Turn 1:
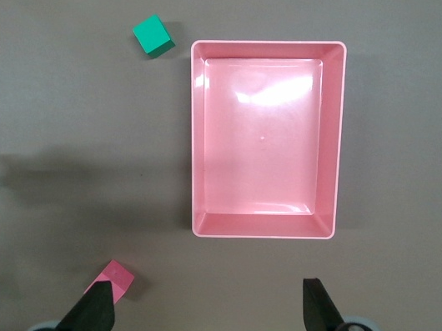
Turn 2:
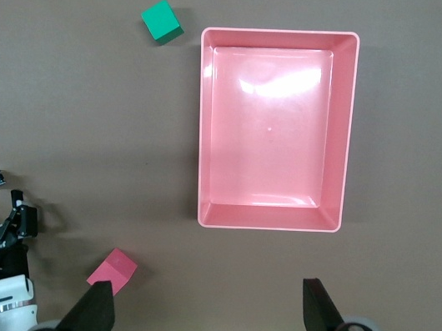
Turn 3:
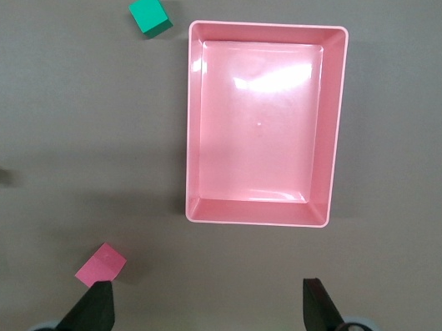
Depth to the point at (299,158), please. 61.6 cm.
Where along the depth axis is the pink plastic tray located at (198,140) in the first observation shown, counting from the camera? 57.3 cm.
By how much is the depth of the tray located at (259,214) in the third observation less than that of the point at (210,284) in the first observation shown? 9.5 cm.
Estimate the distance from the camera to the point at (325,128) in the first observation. 57.2 cm.
